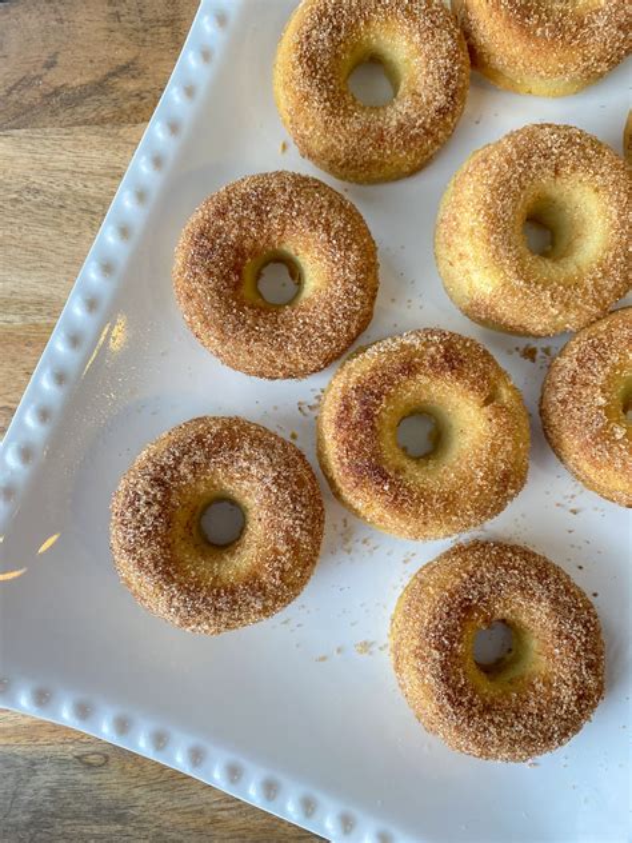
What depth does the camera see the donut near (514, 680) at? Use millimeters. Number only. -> 389
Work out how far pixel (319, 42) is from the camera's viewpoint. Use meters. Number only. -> 0.38
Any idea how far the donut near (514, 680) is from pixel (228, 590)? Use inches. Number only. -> 4
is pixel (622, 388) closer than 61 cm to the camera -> yes
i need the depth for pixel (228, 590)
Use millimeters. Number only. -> 378
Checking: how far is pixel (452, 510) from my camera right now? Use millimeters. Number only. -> 379
